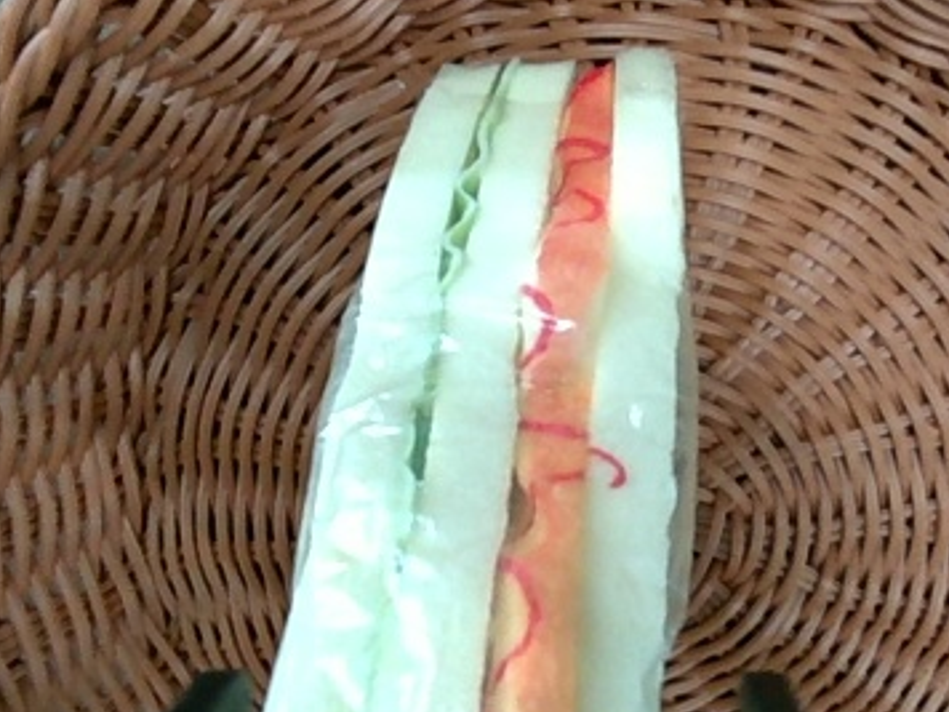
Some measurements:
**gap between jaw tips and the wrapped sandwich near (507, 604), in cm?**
4.1 cm

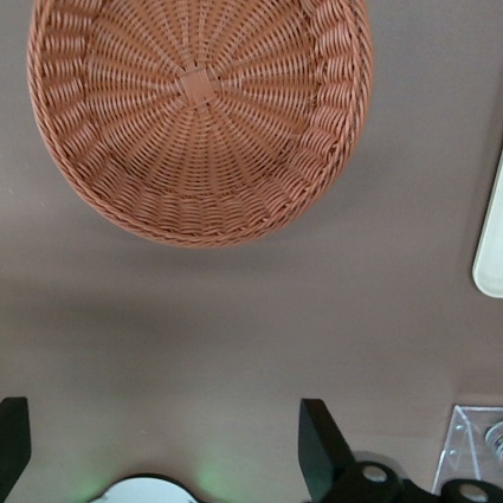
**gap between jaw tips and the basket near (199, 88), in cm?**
34.7 cm

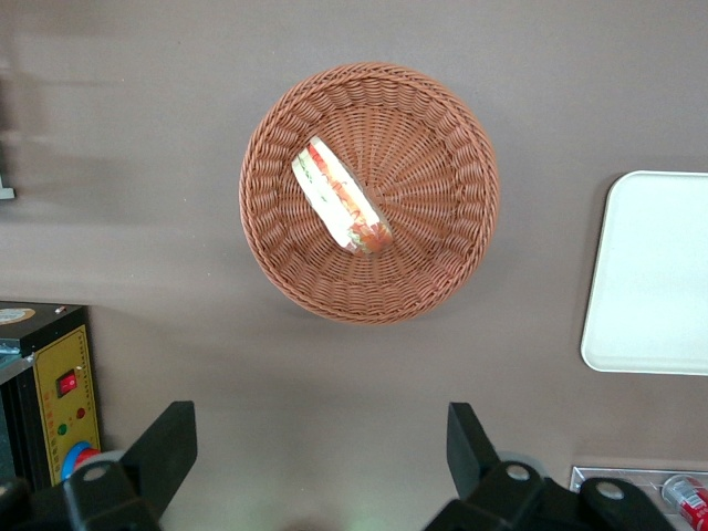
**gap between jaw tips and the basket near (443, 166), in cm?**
41.1 cm

